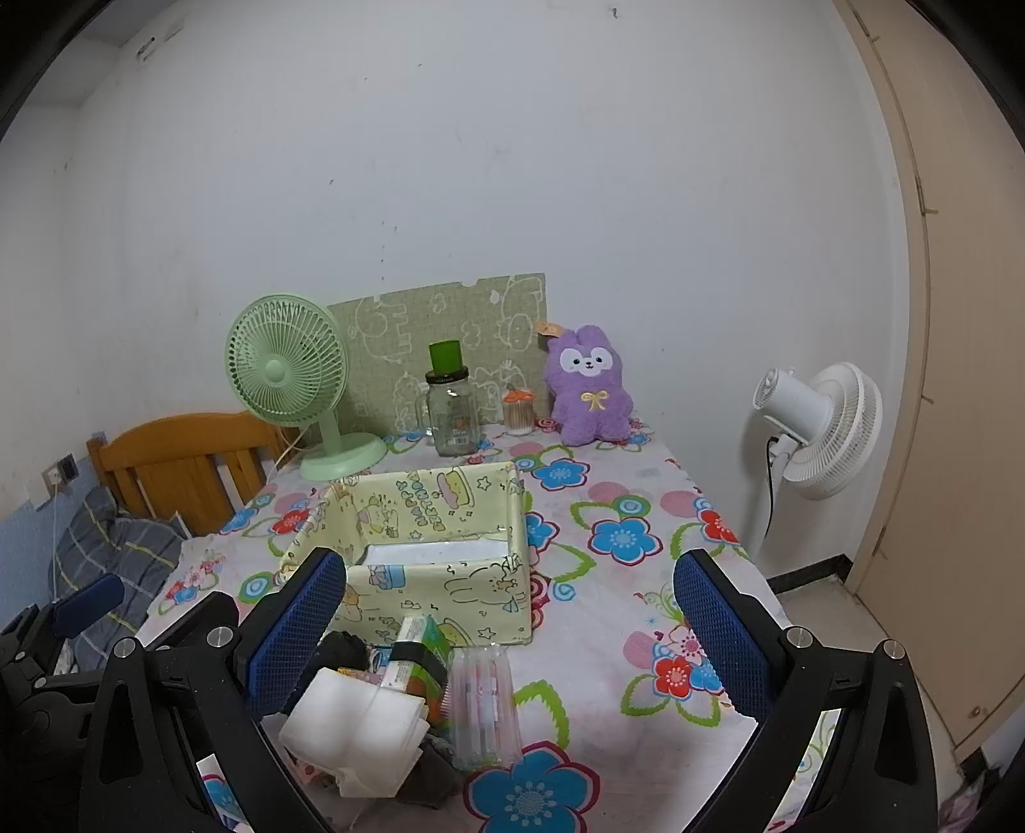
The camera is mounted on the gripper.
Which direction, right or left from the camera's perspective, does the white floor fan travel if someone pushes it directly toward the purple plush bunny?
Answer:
left
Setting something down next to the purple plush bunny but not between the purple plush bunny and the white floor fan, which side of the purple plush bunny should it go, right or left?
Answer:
left
